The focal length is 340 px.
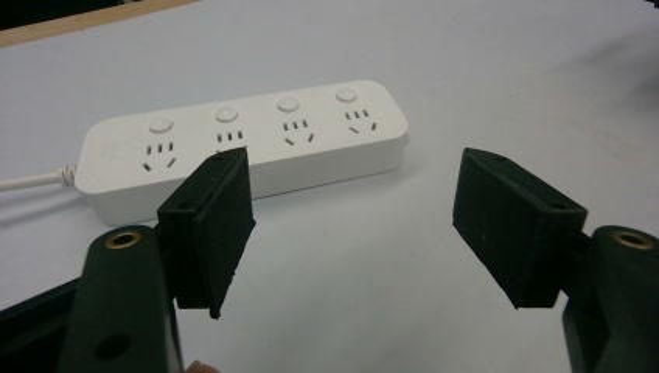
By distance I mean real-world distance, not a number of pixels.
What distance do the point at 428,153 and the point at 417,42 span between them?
17.1 centimetres

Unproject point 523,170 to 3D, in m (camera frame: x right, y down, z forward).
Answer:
(0.053, -0.004, 0.090)

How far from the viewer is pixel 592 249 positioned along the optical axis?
69mm

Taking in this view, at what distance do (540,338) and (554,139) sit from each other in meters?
0.164

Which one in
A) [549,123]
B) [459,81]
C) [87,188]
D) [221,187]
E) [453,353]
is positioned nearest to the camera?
[221,187]

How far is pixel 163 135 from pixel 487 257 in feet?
0.643

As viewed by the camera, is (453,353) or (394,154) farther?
(394,154)

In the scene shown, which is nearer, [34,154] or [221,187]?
[221,187]

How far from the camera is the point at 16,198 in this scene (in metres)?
0.216

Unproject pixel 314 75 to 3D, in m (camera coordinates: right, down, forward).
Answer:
(-0.012, -0.103, 0.315)

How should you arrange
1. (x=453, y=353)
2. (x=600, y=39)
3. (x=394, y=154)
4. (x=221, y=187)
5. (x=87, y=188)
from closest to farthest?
(x=221, y=187)
(x=453, y=353)
(x=87, y=188)
(x=394, y=154)
(x=600, y=39)

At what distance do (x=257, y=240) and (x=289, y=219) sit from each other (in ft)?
0.076

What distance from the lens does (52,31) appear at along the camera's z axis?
1.309 ft

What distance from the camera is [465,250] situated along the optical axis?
7.62 inches

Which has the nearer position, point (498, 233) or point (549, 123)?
point (498, 233)

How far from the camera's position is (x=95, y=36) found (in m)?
0.364

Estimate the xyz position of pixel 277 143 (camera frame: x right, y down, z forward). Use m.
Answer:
(-0.031, -0.026, 0.207)

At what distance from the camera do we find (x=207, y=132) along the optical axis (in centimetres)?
21.3

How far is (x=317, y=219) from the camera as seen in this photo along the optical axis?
20.8 centimetres

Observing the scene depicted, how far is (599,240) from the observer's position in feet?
0.226

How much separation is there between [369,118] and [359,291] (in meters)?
0.111

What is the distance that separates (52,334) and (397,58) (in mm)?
337

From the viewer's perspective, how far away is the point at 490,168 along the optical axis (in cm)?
9.2
